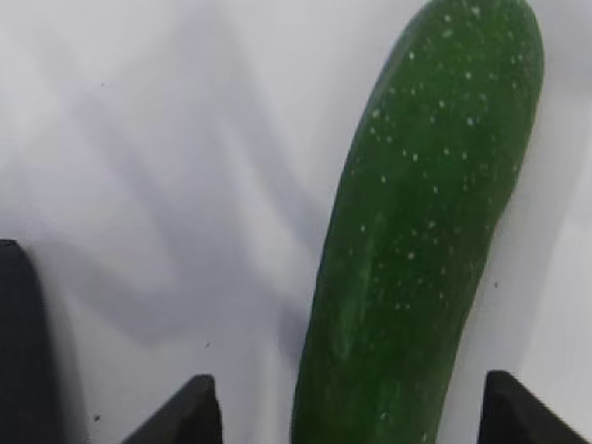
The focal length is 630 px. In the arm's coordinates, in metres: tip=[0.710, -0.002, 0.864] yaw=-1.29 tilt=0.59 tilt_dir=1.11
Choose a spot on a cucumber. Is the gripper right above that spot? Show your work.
Cucumber: pixel (412, 295)
Going straight down, the gripper lands at: (432, 369)
Gap right in the image ≈ -0.003 m
Gap up in the image ≈ 0.021 m
Image right, in the arm's axes = (cos(yaw), sin(yaw)) = (cos(-1.29), sin(-1.29)) = (0.277, -0.961)
Image up, in the arm's axes = (-sin(yaw), cos(yaw)) = (0.961, 0.277)
Move = gap right * image right + gap up * image up = -0.003 * (0.277, -0.961) + 0.021 * (0.961, 0.277) = (0.019, 0.009) m
Goal = tip + move = (0.710, -0.002) + (0.019, 0.009) = (0.729, 0.007) m
Length of the move = sqrt(0.019^2 + 0.009^2) = 0.021 m
Lined up (within 0.02 m)? 0.021 >= 0.02, so no
